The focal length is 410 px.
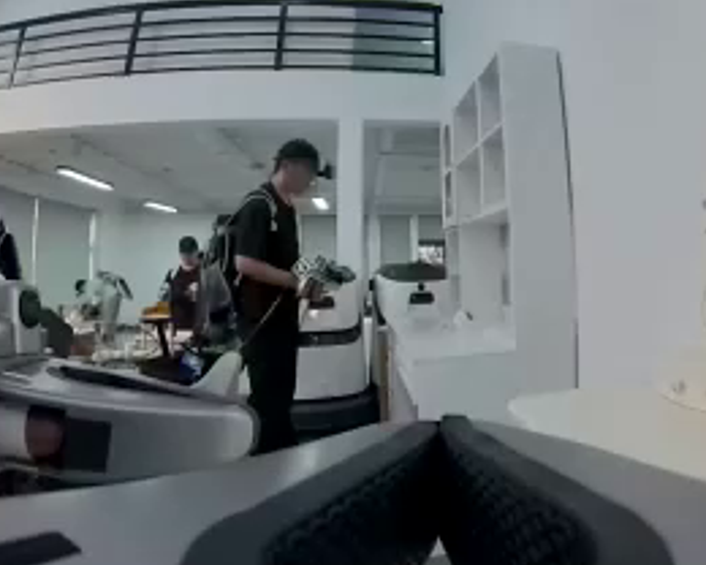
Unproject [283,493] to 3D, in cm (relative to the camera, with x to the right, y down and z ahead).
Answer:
(-1.3, 3.8, 7.4)

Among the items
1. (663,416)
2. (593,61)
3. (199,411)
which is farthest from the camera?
(593,61)

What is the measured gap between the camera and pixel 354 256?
3.364 meters

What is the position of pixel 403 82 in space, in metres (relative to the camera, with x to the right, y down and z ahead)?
(0.392, -1.727, 3.282)

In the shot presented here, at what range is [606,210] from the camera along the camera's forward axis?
3.496 ft

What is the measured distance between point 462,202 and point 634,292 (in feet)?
3.489

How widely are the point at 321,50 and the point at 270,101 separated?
661 millimetres

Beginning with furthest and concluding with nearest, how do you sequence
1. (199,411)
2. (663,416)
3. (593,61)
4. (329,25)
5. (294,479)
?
(329,25)
(593,61)
(663,416)
(199,411)
(294,479)

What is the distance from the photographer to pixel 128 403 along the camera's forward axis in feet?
0.495

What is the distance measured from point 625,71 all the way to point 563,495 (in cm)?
124.5

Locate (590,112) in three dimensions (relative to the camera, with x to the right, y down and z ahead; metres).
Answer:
(0.756, -0.541, 1.100)

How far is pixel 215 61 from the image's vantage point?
344.8 centimetres

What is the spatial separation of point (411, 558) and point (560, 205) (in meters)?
1.434

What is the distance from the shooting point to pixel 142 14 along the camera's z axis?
11.396 ft

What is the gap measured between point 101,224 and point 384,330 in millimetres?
6040

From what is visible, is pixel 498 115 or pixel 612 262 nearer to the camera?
pixel 612 262

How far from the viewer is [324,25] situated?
3417 millimetres

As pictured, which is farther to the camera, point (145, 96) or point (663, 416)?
point (145, 96)

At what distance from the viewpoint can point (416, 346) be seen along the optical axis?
1557 mm

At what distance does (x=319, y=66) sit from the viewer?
338.4cm

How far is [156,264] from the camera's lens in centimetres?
645.7

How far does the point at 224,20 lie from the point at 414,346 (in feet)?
11.653

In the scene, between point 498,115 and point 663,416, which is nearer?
point 663,416
